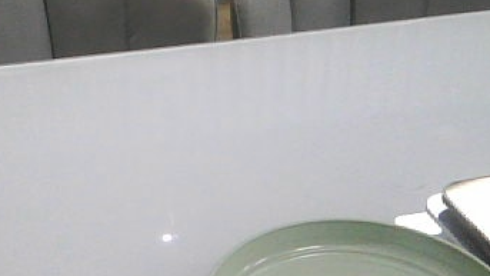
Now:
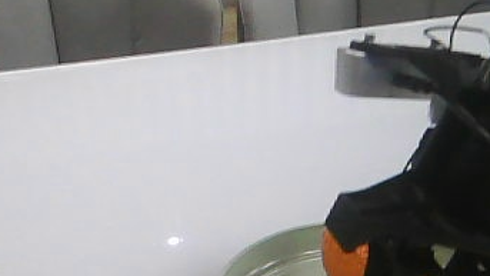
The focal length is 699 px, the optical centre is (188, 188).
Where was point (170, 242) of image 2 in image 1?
[163, 239]
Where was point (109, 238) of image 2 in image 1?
[101, 233]
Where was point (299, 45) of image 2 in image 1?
[293, 42]
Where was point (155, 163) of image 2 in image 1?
[147, 159]
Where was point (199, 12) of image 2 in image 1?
[193, 8]
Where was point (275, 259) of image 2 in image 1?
[265, 256]
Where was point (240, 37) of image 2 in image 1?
[235, 35]
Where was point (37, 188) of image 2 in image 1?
[30, 183]
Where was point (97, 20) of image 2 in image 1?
[92, 16]
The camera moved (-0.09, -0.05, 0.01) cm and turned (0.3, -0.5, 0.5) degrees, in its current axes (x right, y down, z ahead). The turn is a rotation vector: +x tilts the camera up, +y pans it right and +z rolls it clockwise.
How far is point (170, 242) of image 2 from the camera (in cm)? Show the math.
Same point in image 1: (163, 239)
Lens distortion: small
Corrected for the turn = (163, 239) rotated by (-0.3, 0.5, -0.5) degrees = (170, 243)
Shift in y = 243 - 242 = 1 px, too small to triangulate
Depth by eye: about 55.3 cm
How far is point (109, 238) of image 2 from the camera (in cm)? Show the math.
Same point in image 1: (101, 233)
Lens distortion: small
Corrected for the turn = (101, 233) rotated by (-0.3, 0.5, -0.5) degrees = (108, 237)
Shift in x = 108 - 109 = -1 px, too small to triangulate
Depth by eye: about 56.4 cm
